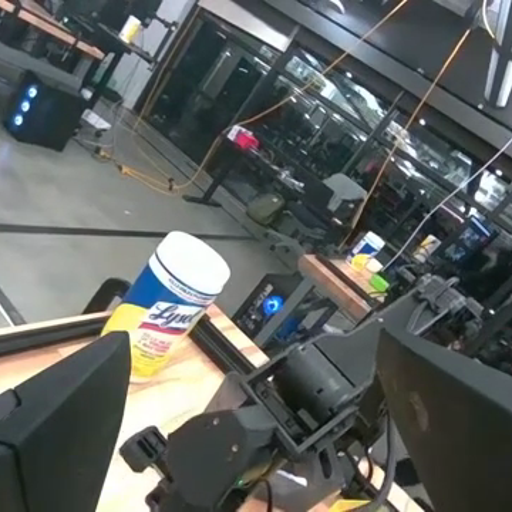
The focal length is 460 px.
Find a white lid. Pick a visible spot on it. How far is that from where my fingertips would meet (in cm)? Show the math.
Where the fingertips would meet: pixel (260, 341), depth ≈ 11.0 cm
White lid: pixel (194, 262), depth ≈ 63.0 cm
Ahead = object depth − fingertip depth = 63.0 − 11.0 = 52.0 cm
Right of the fingertips ≈ -4.2 cm
Down from the fingertips ≈ -1.6 cm
Total distance = √(ahead² + right² + down²) = √(52.0² + (-4.2)² + (-1.6)²) = 52.2 cm
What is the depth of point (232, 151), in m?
5.044
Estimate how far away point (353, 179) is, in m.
4.687
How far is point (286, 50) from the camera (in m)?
4.860
